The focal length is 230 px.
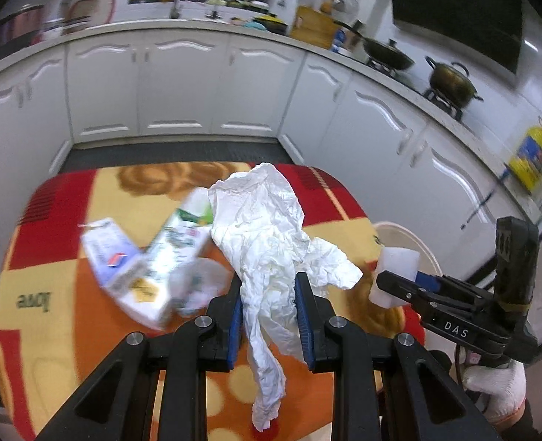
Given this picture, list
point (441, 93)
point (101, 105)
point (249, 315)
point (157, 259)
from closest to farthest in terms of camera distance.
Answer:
point (249, 315), point (157, 259), point (441, 93), point (101, 105)

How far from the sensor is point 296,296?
0.105 m

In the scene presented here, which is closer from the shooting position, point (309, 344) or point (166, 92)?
point (309, 344)

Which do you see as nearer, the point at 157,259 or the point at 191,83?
the point at 157,259

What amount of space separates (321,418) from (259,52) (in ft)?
4.684

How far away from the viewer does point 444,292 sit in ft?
0.604

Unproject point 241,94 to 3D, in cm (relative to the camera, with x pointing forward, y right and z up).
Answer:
(120.3, -17.6, 74.9)

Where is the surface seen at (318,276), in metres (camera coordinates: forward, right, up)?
(0.127, 0.027, -0.032)

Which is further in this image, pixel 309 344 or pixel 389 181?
pixel 389 181

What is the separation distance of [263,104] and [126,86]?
836 mm

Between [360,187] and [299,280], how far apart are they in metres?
0.895

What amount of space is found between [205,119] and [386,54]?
1112mm

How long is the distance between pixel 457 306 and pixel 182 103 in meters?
1.398

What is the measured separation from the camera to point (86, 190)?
0.256 m

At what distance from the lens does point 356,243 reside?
333mm

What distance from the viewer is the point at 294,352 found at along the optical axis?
0.109 meters

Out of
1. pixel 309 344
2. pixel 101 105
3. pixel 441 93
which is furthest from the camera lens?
pixel 101 105

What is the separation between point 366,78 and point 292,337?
1.015 meters

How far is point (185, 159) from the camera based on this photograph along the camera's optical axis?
3.928 feet

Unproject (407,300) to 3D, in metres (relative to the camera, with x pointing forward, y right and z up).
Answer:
(0.164, 0.119, -0.069)

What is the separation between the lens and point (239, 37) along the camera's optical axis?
92.0 centimetres

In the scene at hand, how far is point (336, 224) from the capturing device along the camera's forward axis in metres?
0.352

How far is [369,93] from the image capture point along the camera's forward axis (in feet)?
2.537
